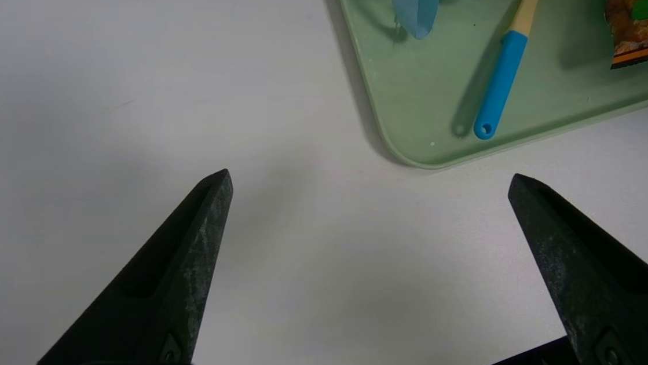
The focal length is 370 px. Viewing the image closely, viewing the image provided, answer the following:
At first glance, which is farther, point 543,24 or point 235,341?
point 543,24

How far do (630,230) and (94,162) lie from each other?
1.200 feet

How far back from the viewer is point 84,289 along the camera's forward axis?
0.747ft

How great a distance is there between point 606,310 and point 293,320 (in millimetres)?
191

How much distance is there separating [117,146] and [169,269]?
0.595ft

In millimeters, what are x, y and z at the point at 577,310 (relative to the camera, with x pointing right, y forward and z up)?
(60, 84, -30)

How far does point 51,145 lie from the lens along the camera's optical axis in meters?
0.229

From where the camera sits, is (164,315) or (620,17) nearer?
(164,315)

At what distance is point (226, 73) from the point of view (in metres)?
0.239

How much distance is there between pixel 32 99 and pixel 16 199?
59 mm

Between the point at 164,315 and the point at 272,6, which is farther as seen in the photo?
the point at 272,6

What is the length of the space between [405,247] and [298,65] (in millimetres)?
137

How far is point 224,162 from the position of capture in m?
0.237

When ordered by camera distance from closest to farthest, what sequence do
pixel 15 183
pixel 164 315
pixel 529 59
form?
pixel 164 315, pixel 15 183, pixel 529 59

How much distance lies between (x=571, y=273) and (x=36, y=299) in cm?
27.4

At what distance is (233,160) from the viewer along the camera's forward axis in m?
0.237

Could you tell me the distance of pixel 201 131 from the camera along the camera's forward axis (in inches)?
9.31

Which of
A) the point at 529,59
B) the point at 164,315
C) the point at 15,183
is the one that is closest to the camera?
the point at 164,315

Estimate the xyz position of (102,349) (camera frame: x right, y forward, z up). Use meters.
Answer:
(-0.038, 0.065, -0.029)

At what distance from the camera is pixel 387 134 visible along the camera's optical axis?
0.233 metres

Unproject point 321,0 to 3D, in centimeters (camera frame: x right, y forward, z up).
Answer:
(-0.2, 24.5, 11.7)

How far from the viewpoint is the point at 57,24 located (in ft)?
0.761

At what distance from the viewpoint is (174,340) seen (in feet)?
0.259
